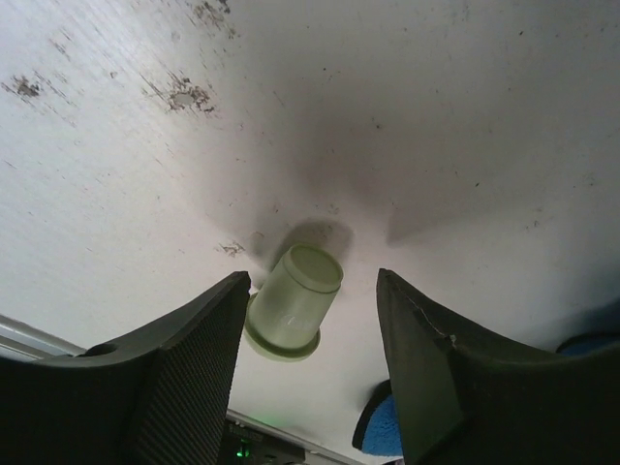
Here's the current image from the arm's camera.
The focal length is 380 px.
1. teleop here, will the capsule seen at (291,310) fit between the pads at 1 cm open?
no
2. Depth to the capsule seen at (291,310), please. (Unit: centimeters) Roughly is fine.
It's roughly 14 cm from the lens.
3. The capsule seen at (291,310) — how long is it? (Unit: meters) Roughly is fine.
My estimate is 0.05 m.
